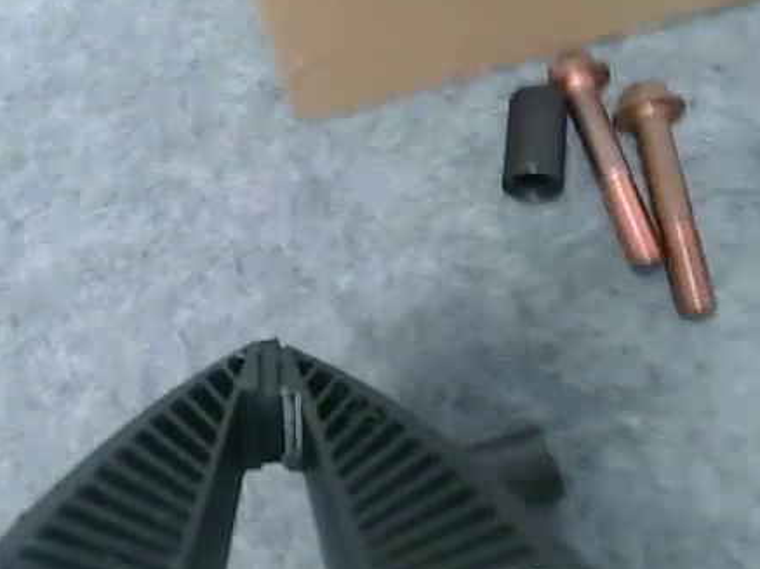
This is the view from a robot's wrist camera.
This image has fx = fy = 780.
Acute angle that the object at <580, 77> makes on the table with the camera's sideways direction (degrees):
77 deg
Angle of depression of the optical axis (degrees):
60 deg
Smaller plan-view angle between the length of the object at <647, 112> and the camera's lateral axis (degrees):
87 deg
